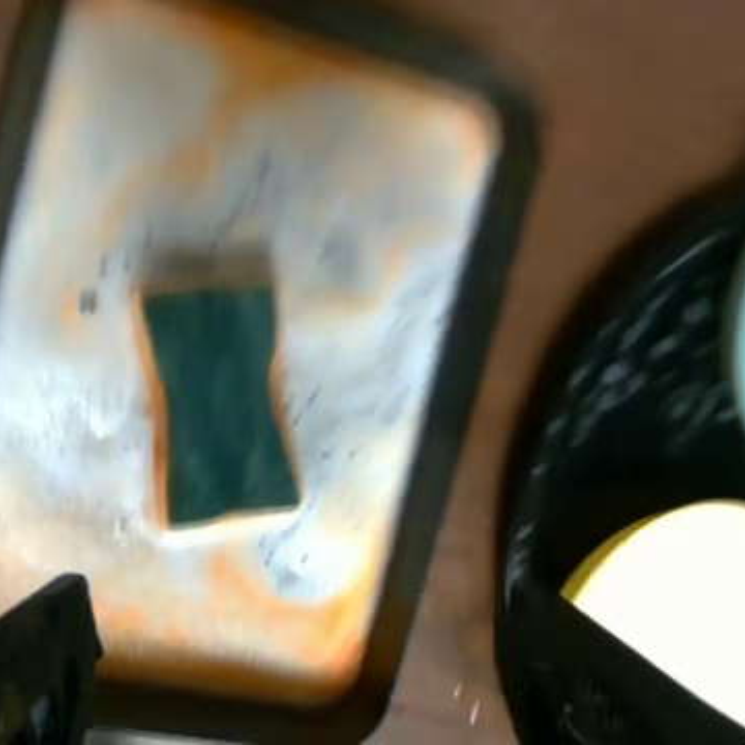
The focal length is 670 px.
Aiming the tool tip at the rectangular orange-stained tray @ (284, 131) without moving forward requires 0.005 m to the left and 0.042 m up.
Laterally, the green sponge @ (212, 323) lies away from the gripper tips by 0.030 m to the left.
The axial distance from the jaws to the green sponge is 0.152 m.
